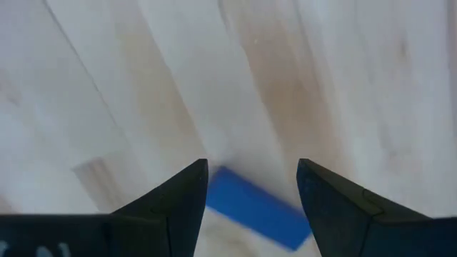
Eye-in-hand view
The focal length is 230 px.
> Where do I need to move, side to side and up and down, to be pointing at the blue block?
Options: 0.8 centimetres right and 5.2 centimetres down | 0.8 centimetres right and 5.2 centimetres up
0.8 centimetres right and 5.2 centimetres down
> What's the along-axis gap between the gripper tips and the blue block?
Options: 15.8 centimetres | 3.3 centimetres | 34.4 centimetres | 7.3 centimetres
3.3 centimetres
